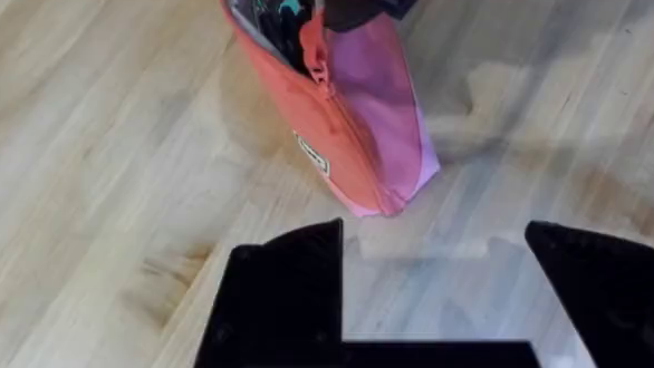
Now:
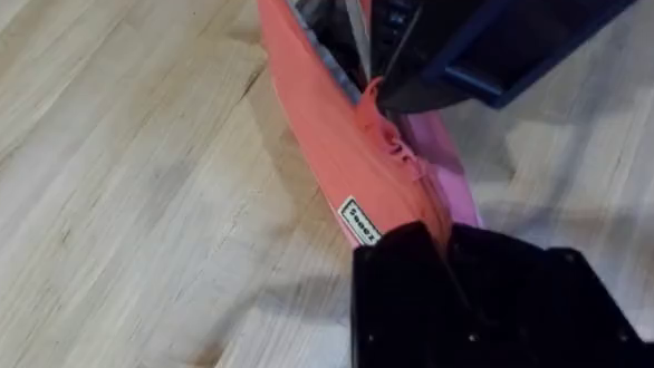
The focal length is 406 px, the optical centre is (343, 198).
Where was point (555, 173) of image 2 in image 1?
[508, 109]
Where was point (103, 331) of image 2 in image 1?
[117, 229]
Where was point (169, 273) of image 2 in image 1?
[171, 184]
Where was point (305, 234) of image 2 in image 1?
[285, 156]
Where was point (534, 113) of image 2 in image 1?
[496, 55]
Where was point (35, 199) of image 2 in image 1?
[62, 121]
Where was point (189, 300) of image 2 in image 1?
[187, 206]
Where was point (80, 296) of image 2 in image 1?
[100, 200]
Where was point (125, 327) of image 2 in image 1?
[135, 226]
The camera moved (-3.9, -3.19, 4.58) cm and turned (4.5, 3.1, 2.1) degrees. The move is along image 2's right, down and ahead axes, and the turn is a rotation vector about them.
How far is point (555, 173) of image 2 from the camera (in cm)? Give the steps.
Match in image 1: (508, 109)
Lens distortion: small
Without the rotation = (508, 109) rotated by (-4.5, -3.1, -2.1) degrees = (478, 138)
Parallax in x = 478 - 555 = -77 px
Pixels from centre = 478 - 343 = 135 px
Depth = (focal length * move right - pixels from centre * move ahead) / parallax = (406 * (-3.9) - 135 * 4.58) / (-77) = (-1583.4 - 618.3) / (-77) = -2201.7 / (-77) = 28.6 cm
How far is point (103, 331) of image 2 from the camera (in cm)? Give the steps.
Match in image 1: (117, 229)
Lens distortion: small
Without the rotation = (117, 229) rotated by (-4.5, -3.1, -2.1) degrees = (87, 272)
Parallax in y = 272 - 331 = -59 px
Pixels from centre = 272 - 198 = 74 px
Depth = (focal length * move down - pixels from centre * move ahead) / parallax = (406 * (-3.19) - 74 * 4.58) / (-59) = (-1295.14 - 338.92) / (-59) = -1634.06 / (-59) = 27.7 cm
